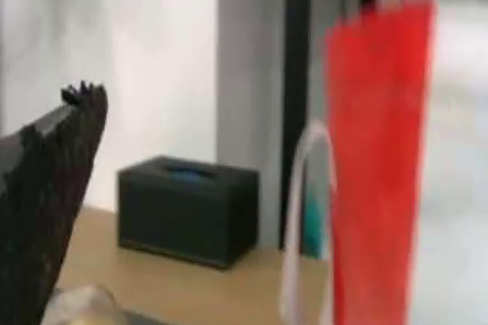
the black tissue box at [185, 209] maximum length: 0.227 m.
